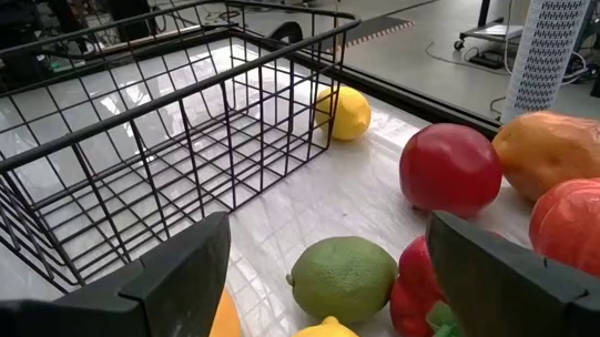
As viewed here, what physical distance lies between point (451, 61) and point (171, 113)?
121.61 inches

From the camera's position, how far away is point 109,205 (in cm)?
32.1

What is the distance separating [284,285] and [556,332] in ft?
0.617

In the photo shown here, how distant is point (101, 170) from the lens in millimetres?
368

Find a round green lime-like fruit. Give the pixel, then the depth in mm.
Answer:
(343,279), 201 mm

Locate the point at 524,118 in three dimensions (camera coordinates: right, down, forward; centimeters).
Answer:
(17.3, -3.9, 28.1)

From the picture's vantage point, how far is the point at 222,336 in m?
0.178

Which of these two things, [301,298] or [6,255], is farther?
[6,255]

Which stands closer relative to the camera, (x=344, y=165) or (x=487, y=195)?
(x=487, y=195)

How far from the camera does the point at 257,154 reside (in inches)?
14.58

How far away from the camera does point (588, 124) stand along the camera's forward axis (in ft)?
0.842

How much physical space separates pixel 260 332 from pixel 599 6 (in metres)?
3.254

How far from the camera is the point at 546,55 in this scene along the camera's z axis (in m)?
1.435

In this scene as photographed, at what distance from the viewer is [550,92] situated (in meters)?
1.527

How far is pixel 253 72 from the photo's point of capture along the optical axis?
0.567m

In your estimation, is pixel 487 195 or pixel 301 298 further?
pixel 487 195

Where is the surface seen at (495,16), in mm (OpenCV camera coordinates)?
(1893, -1481, 3523)

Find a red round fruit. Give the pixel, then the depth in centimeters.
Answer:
[450, 170], 25.6 centimeters

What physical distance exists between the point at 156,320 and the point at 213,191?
23.9 centimetres
